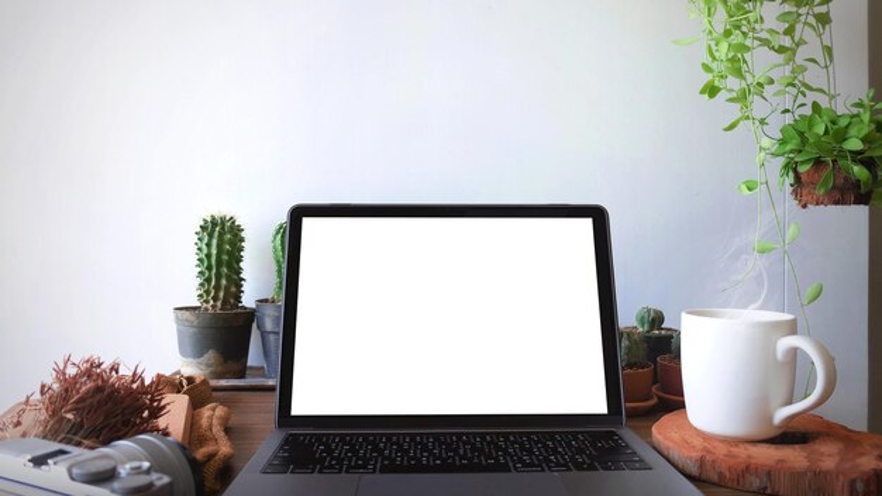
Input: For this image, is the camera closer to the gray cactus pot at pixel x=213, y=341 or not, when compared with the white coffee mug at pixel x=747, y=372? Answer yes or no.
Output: No
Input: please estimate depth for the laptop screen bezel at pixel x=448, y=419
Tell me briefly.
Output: Roughly 0.754 m from the viewpoint.
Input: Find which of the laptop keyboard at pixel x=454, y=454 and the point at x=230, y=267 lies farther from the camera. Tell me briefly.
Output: the point at x=230, y=267
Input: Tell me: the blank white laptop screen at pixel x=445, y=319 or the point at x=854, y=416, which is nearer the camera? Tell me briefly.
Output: The closer one is the blank white laptop screen at pixel x=445, y=319.
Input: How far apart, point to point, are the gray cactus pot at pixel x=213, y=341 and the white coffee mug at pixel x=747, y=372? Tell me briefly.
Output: Approximately 0.532 m.
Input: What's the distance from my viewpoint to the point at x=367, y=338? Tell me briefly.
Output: I'd estimate 0.778 m.
